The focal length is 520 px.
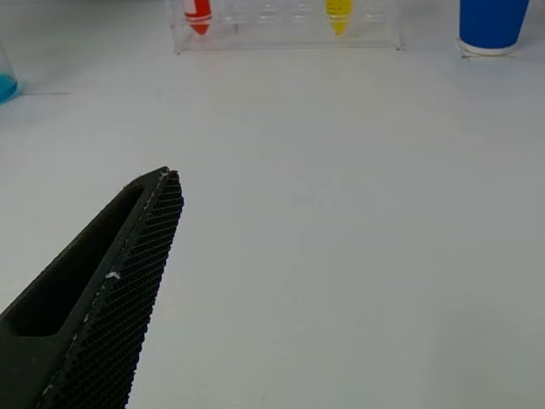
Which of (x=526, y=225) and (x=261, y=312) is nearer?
(x=261, y=312)

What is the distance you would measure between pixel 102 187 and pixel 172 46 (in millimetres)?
251

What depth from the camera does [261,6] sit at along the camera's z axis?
0.606 m

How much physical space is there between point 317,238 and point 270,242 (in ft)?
0.094

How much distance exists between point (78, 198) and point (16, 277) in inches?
2.89

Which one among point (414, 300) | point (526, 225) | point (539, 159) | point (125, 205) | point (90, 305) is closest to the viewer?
point (90, 305)

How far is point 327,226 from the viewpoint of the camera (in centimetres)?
32.0

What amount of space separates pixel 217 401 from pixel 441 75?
363mm

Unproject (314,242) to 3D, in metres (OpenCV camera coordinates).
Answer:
(0.026, 0.023, 0.311)

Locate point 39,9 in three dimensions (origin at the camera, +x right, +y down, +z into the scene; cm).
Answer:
(-29.8, -25.1, 70.0)

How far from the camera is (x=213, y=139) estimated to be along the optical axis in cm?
41.3

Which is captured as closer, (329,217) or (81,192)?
(329,217)

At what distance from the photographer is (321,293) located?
0.279 m

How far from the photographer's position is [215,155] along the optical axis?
39.4 cm

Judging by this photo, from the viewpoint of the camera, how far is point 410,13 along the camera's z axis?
60.1cm

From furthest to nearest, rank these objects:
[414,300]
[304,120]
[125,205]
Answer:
[304,120] > [414,300] > [125,205]

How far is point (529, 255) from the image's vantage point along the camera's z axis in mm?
284

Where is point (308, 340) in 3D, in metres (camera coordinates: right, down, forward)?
(0.019, 0.067, 0.256)

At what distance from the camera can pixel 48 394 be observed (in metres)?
0.073

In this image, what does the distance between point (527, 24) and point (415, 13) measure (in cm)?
12.9

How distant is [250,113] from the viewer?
0.440 metres

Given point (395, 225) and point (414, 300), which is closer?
point (414, 300)

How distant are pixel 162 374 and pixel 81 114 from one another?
28.7 cm
